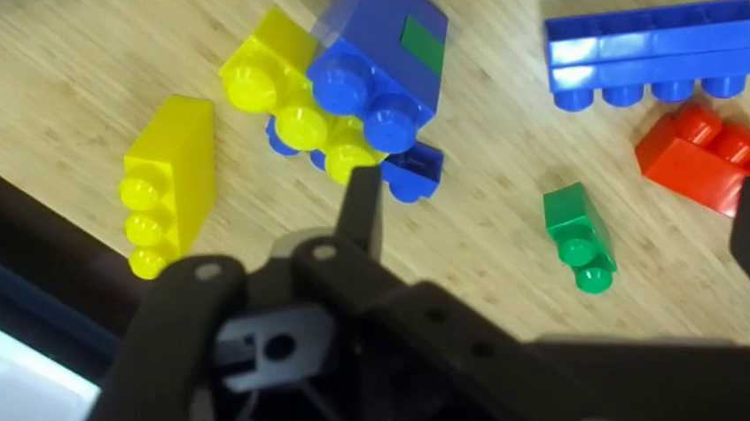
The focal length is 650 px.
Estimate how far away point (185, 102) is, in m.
0.465
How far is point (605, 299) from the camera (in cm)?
56.6
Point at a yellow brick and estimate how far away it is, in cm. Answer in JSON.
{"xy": [167, 191], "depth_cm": 42.0}
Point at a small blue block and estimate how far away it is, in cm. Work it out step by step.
Pixel: (664, 47)
Endpoints: (653, 9), (662, 99)
Apparent size = sqrt((662 - 653)**2 + (99 - 9)**2) = 90 px
Physical size ~ 5.9 cm
Depth = focal length * physical size / apparent size = 650 * 5.9 / 90 = 42.6 cm
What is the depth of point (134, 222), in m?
0.420
